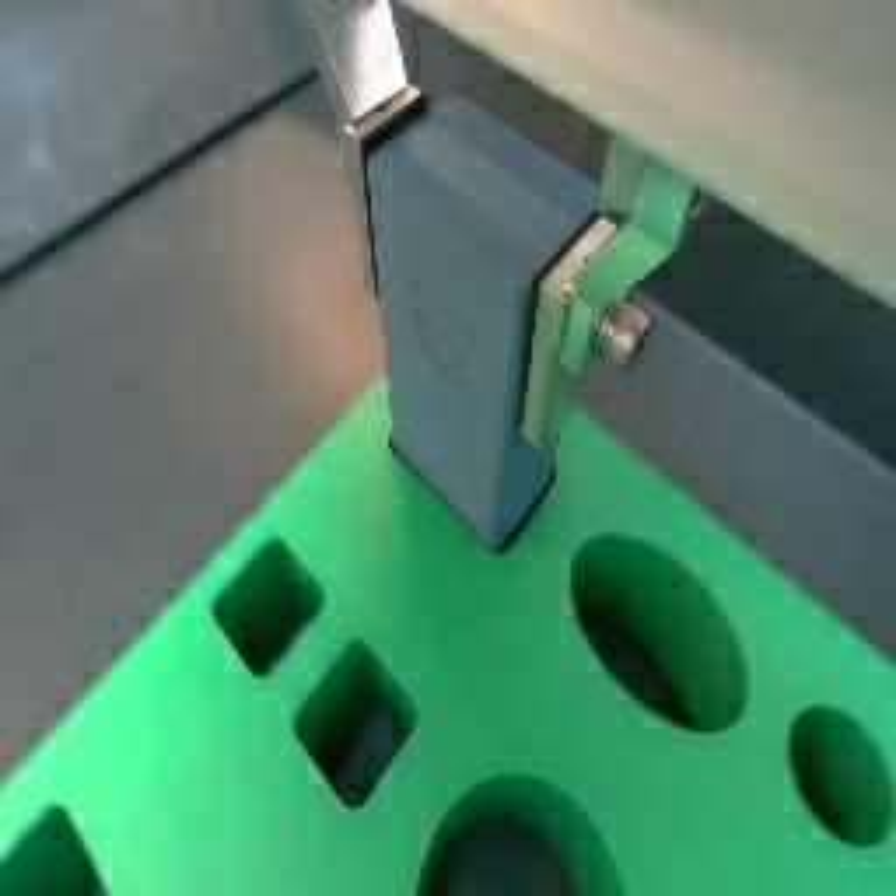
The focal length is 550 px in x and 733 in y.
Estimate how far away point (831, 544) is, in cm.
23.3
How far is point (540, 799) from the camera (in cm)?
15.7
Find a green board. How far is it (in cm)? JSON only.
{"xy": [222, 754], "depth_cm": 15.1}
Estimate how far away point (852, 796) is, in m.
0.159
